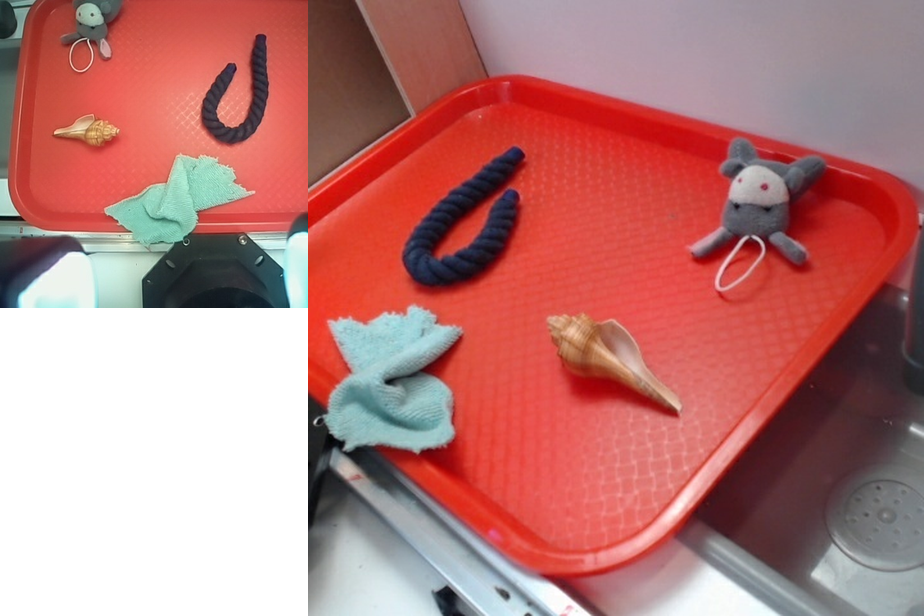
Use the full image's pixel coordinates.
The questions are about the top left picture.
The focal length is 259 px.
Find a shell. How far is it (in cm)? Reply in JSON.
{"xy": [88, 130], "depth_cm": 25.6}
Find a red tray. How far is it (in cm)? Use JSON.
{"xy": [189, 4], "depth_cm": 30.2}
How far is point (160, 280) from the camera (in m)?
0.253
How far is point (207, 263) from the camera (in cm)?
24.3
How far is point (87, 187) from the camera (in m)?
0.278
